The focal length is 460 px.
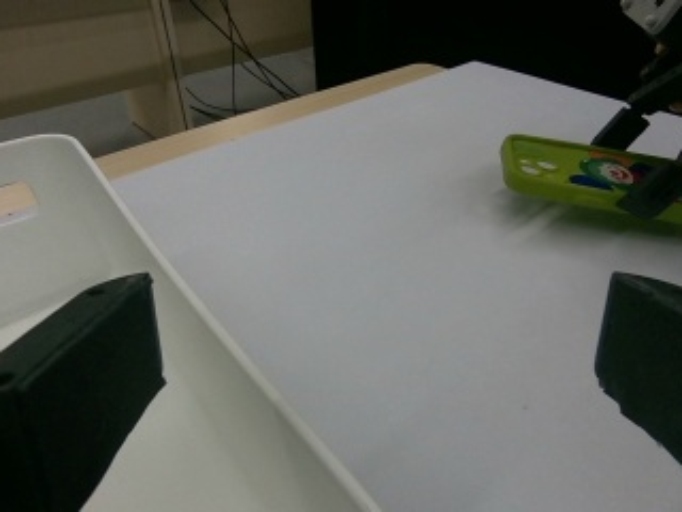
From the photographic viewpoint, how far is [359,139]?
1.503 ft

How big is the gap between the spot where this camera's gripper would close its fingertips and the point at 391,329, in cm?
15.1

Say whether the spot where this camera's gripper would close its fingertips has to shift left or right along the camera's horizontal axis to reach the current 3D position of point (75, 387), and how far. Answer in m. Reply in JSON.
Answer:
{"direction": "left", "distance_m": 0.049}

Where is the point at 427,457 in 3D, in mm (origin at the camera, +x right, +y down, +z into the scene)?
(37, 87, 199)

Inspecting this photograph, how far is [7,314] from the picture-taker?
26.5 centimetres

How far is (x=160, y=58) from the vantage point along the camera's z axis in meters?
1.58

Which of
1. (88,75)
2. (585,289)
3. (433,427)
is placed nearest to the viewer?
(433,427)

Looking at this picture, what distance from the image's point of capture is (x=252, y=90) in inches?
83.72

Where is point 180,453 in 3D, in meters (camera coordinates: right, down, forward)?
(-0.070, 0.086, 0.201)

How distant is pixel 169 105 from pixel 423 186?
1.58 m

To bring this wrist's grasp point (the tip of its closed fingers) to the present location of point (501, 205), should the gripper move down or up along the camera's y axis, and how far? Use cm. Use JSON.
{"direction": "up", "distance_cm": 4.6}

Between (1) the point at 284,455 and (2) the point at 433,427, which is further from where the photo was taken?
(2) the point at 433,427

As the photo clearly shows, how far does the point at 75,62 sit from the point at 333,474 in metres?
1.70

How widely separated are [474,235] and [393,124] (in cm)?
20.5

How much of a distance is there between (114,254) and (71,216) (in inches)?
1.44

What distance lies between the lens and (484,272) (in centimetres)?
29.9

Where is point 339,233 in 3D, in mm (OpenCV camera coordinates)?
(-1, -16, 332)

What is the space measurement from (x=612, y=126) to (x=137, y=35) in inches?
61.82

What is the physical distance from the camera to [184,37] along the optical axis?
5.201 ft

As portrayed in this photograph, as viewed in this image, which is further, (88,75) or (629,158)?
(88,75)

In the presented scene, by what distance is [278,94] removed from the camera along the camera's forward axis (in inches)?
85.35

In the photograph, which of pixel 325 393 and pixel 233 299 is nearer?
pixel 325 393

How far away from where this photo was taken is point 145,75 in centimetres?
158.8

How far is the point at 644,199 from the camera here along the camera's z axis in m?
0.29

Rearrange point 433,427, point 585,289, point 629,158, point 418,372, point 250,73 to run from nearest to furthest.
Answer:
1. point 433,427
2. point 418,372
3. point 585,289
4. point 629,158
5. point 250,73

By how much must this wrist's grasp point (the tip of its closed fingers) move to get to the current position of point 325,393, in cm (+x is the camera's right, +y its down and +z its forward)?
(-1.8, 6.0, 11.2)

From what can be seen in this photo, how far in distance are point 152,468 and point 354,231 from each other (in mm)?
198
